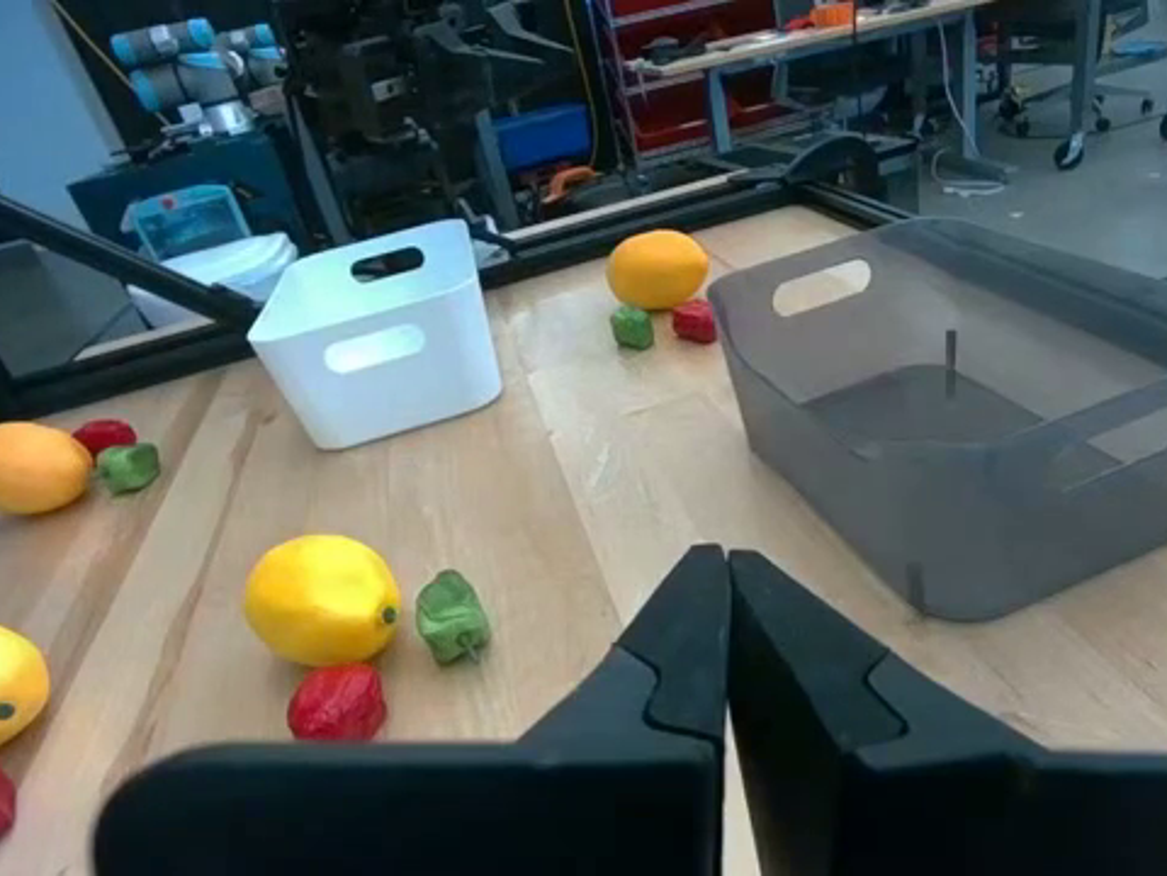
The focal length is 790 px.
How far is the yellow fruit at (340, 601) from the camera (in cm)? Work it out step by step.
Real size ~ 5.8 cm
Opposite edges: (246, 601), (397, 601)
Size in pixels = 397 - 246 = 151 px
Distance from the camera = focal length * real size / size in pixels = 790 * 5.8 / 151 = 30.3 cm
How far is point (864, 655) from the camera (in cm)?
7.3
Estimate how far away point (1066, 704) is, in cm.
24.4
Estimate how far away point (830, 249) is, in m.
0.403
